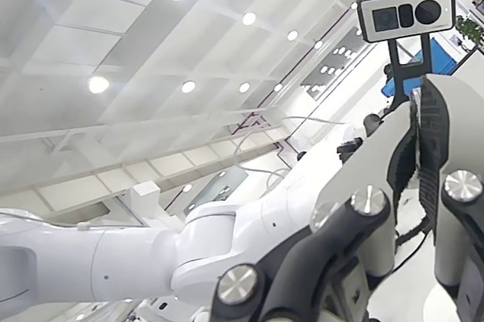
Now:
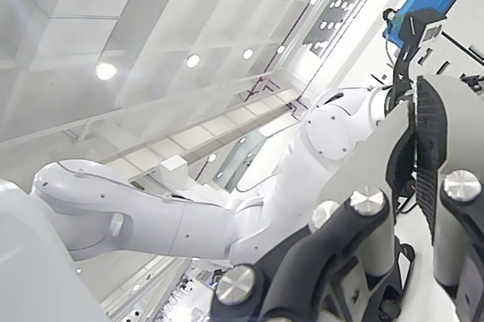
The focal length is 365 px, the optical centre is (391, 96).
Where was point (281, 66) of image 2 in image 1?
[275, 103]
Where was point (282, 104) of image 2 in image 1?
[270, 142]
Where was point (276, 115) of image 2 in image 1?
[261, 153]
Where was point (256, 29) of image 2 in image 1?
[257, 64]
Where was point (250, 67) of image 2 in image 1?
[244, 101]
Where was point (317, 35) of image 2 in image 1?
[317, 78]
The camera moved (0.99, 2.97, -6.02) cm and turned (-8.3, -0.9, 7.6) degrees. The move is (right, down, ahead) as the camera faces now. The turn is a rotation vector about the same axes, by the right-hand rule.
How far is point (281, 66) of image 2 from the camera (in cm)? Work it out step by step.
Match in image 1: (275, 103)
Lens distortion: small
Without the rotation = (275, 103) rotated by (8.3, 0.9, -7.6) degrees = (279, 65)
Shift in x = 279 - 281 = -2 px, too small to triangulate
Depth by eye ≈ 693.1 cm
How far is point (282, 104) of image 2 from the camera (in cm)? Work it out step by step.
Match in image 1: (270, 142)
Lens distortion: small
Without the rotation = (270, 142) rotated by (8.3, 0.9, -7.6) degrees = (281, 104)
Shift in x = 281 - 282 = -1 px, too small to triangulate
Depth by eye ≈ 691.8 cm
